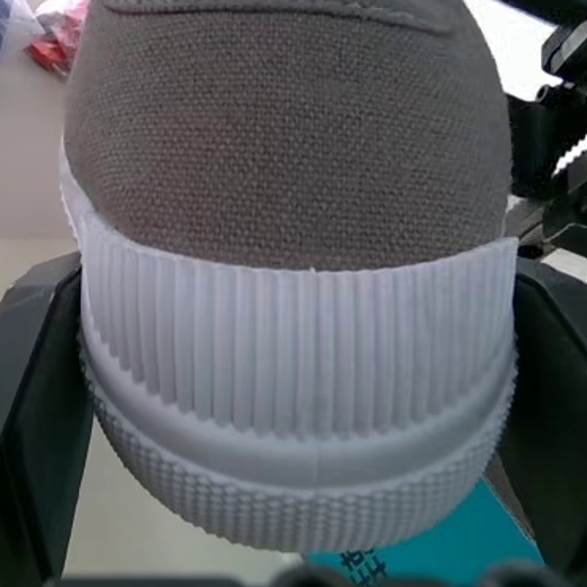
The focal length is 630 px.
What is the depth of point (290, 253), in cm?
6.4
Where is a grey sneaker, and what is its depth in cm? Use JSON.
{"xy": [285, 160], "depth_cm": 6.5}
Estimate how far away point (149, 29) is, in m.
0.070
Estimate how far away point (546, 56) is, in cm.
14.3
